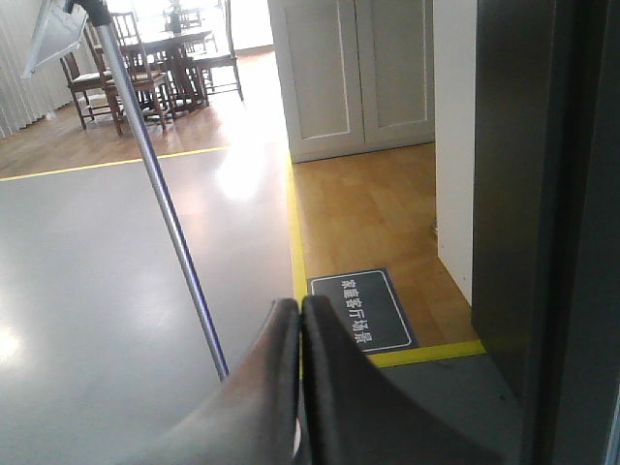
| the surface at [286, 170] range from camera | 2.90 m. |
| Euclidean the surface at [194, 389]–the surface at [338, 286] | 0.62 m. |
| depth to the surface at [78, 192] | 3.16 m. |
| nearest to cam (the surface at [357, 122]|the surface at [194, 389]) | The surface at [194, 389]. |
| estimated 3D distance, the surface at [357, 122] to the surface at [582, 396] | 2.65 m. |
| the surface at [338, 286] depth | 1.76 m. |
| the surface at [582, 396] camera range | 0.34 m. |
